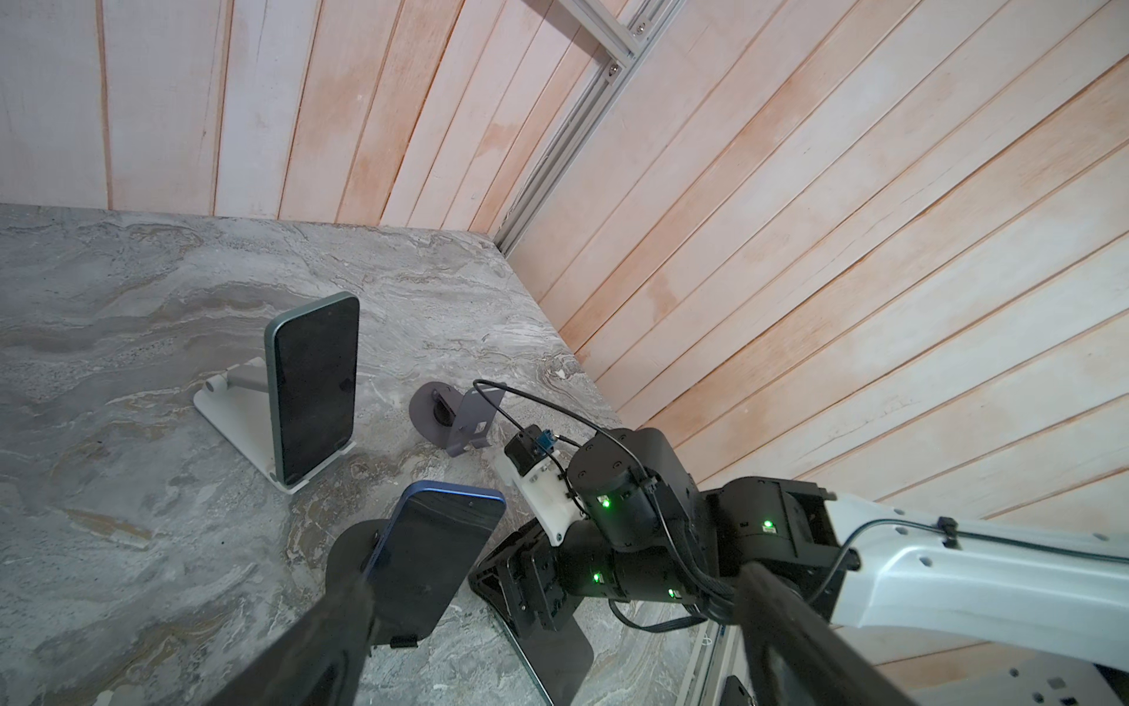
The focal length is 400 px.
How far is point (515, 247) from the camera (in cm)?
83.7
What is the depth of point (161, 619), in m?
0.251
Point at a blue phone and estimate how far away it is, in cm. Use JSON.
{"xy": [440, 550], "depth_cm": 27.0}
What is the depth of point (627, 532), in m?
0.268
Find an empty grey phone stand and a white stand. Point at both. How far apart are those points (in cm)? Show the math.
Empty grey phone stand: pixel (465, 415), depth ~ 46.6 cm
White stand: pixel (241, 425), depth ~ 33.3 cm
Gap across the image ~ 15.9 cm
Depth gap = 46.6 - 33.3 = 13.3 cm
Straight-line distance = sqrt(gap across the image**2 + depth gap**2) = sqrt(15.9**2 + 13.3**2) = 20.7 cm
